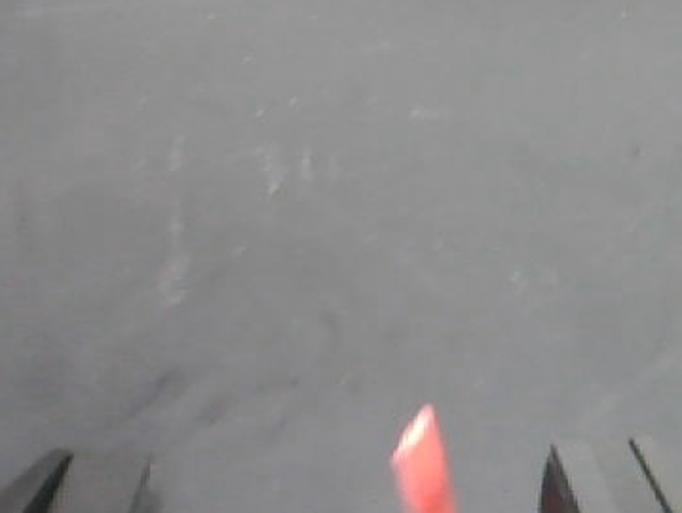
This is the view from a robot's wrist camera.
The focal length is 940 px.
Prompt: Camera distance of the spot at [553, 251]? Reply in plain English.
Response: The image puts the spot at [553, 251] at a depth of 29.8 centimeters.

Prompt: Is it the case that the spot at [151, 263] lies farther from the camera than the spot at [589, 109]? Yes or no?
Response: no

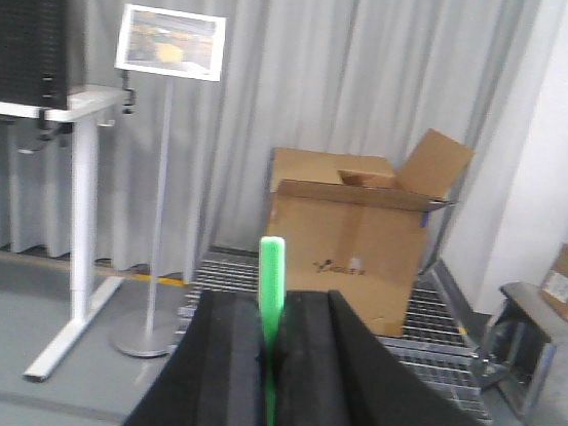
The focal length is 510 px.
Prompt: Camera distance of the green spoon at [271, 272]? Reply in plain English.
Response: The image puts the green spoon at [271, 272] at a depth of 10.5 centimeters.

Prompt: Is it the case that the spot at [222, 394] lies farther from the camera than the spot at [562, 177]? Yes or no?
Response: no

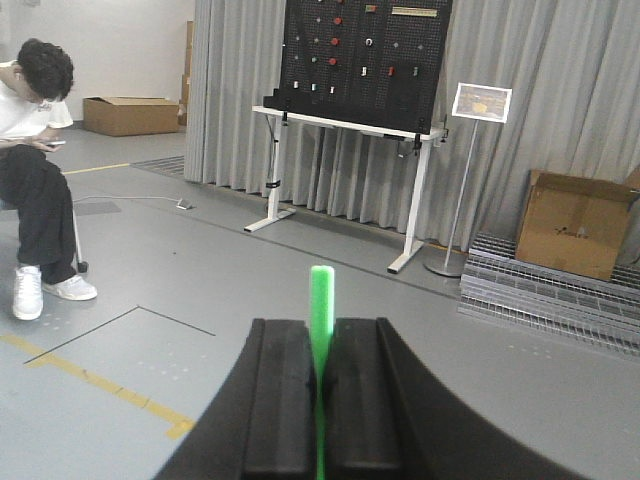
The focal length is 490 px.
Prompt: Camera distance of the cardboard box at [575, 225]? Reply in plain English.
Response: The image puts the cardboard box at [575, 225] at a depth of 264.9 centimeters.

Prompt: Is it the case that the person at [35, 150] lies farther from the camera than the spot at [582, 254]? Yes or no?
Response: no

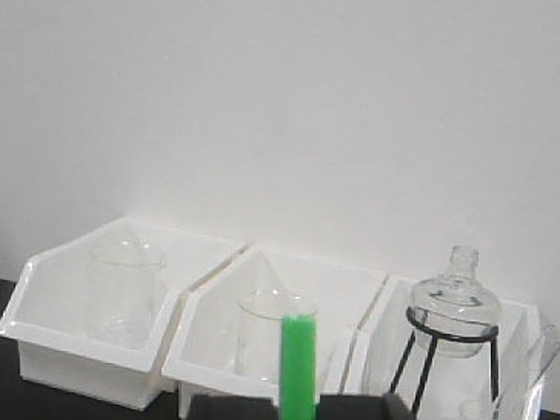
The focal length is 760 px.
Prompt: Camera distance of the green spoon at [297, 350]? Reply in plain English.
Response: The image puts the green spoon at [297, 350] at a depth of 11.1 centimeters.

